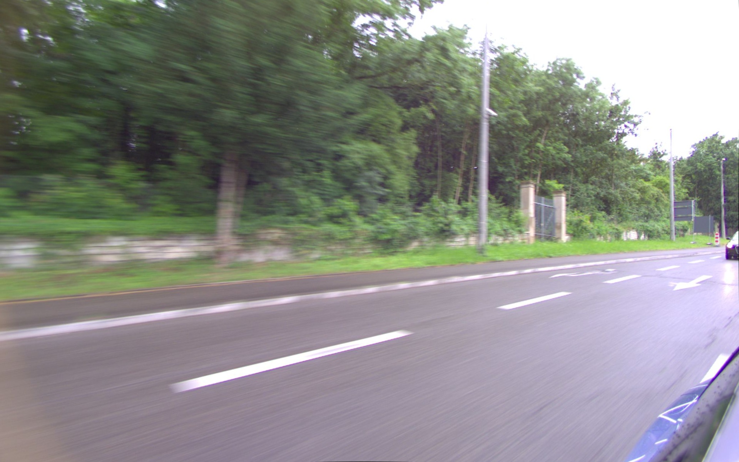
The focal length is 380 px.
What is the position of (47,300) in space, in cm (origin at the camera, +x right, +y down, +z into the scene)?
(-590, 133, 711)

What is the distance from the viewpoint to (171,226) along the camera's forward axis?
1033cm

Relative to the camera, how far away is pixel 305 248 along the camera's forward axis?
13142 millimetres

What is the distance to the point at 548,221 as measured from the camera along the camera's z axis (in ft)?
92.5

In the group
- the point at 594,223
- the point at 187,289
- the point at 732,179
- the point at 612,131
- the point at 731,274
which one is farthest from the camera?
the point at 732,179

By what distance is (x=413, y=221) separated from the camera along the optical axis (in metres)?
16.7

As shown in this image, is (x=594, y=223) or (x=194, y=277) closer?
(x=194, y=277)

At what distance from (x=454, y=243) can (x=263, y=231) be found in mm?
10019

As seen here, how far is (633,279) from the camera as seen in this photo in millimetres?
11580

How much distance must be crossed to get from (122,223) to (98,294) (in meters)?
2.55

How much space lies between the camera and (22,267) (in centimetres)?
857

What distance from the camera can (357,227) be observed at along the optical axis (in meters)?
14.5

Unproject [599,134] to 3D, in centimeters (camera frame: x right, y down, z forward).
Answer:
(2354, -885, 3834)

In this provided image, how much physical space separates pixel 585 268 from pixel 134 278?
1540 centimetres

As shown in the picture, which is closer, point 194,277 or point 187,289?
point 187,289

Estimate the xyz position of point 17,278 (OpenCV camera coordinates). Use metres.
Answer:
(-7.26, 1.06, 8.01)

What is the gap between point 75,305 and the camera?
21.8 ft

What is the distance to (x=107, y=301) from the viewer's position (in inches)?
284

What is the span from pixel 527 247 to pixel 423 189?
10529 millimetres

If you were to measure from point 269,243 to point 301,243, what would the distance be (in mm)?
1145

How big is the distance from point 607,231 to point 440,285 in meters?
27.4

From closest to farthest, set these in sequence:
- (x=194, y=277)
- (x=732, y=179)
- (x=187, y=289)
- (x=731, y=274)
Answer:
(x=187, y=289) → (x=194, y=277) → (x=731, y=274) → (x=732, y=179)

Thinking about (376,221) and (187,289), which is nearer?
(187,289)
